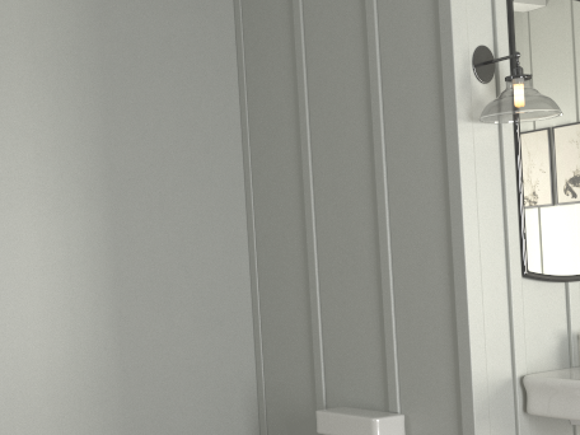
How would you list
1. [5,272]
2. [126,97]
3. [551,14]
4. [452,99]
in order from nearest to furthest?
[452,99] → [551,14] → [5,272] → [126,97]

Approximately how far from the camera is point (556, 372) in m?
3.32

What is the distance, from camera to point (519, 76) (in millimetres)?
3132

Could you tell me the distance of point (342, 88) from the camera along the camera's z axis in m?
3.67

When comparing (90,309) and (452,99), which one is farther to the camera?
(90,309)

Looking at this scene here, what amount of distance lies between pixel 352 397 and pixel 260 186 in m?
0.89

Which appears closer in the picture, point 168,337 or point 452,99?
point 452,99

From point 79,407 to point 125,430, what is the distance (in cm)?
19

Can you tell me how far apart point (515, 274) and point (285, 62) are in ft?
3.86

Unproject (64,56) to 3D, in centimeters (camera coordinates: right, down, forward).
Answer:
(-76, -54, 383)

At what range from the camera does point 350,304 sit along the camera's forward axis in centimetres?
367

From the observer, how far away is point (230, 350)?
4102mm

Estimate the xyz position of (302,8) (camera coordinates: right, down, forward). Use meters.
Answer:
(0.04, -0.70, 3.85)

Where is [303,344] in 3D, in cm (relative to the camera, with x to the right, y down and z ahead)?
(5, 44, 390)

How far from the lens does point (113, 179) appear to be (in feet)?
12.8

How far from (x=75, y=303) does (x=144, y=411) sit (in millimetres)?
455

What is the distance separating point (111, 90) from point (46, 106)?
245 mm

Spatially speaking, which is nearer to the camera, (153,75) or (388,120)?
(388,120)

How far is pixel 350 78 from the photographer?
363cm

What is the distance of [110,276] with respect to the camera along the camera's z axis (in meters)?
3.86

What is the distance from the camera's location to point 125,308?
3.88m

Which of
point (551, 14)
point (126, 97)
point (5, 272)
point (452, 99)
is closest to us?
point (452, 99)

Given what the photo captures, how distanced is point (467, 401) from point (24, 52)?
1.83 meters
